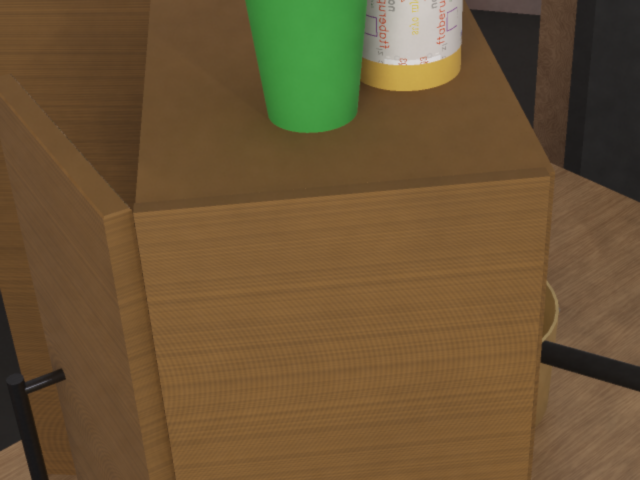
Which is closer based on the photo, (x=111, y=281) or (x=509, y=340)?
(x=111, y=281)

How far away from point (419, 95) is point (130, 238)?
175 mm

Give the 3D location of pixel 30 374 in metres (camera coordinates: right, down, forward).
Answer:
(-0.267, 0.124, 1.061)

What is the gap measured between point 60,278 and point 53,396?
0.458m

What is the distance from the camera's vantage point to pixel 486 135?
0.565 m

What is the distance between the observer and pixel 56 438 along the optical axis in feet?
3.622

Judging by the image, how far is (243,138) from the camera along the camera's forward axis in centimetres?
57.4

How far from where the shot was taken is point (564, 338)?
1.275 metres

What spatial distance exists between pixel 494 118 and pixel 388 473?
0.200 m

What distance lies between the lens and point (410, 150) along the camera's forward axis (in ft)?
1.825

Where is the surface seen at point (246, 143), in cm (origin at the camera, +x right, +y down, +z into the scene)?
(-3.6, -4.8, 57.0)

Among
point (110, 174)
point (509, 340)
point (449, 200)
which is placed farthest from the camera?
point (110, 174)

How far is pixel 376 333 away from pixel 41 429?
62.0 centimetres

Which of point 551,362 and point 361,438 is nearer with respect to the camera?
point 361,438

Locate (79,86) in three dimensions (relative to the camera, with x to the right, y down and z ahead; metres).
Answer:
(-0.185, -0.118, 0.887)

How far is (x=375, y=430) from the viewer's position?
606 mm

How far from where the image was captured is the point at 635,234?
143.9 centimetres

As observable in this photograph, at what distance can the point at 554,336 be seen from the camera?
112.3 centimetres

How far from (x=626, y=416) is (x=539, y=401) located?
98mm

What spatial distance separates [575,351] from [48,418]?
1.638 feet

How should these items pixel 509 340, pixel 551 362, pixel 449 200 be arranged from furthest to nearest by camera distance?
pixel 551 362, pixel 509 340, pixel 449 200

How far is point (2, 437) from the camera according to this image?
2079 millimetres

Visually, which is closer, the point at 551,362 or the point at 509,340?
the point at 509,340
